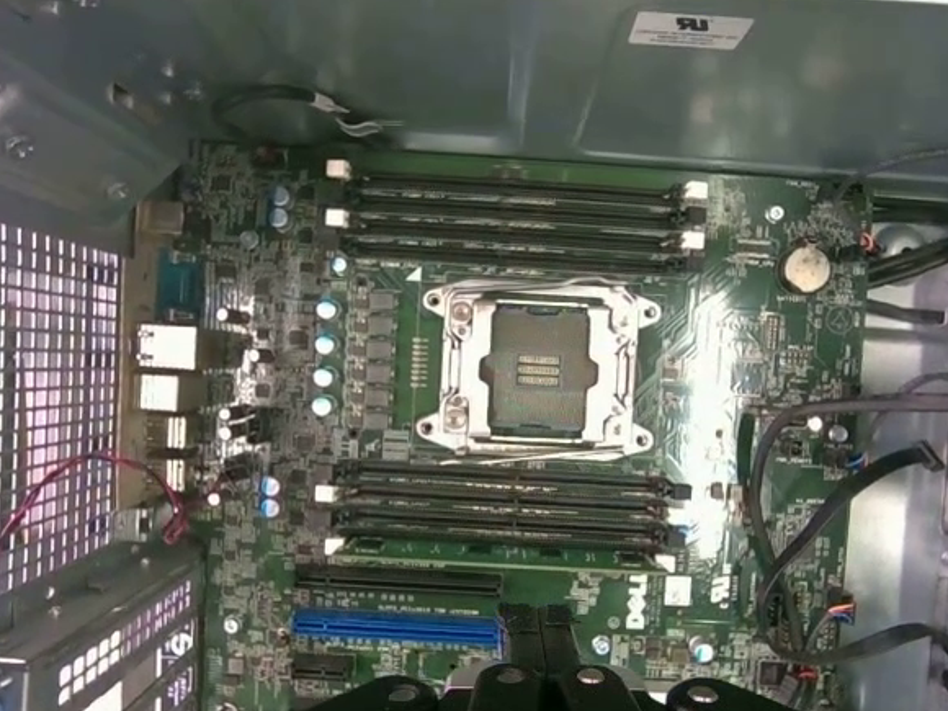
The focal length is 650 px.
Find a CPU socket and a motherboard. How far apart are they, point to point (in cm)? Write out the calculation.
CPU socket: at (536, 357), depth ≈ 28.0 cm
Motherboard: at (494, 371), depth ≈ 28.0 cm
Offset across the image ≈ 1.9 cm
Depth offset = 28.0 − 28.0 = 0.0 cm
Total distance = √(offset across the image² + depth offset²) = √(1.9² + 0.0²) = 1.9 cm
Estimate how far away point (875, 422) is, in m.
0.285
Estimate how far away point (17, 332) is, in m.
0.193
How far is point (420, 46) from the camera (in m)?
0.190
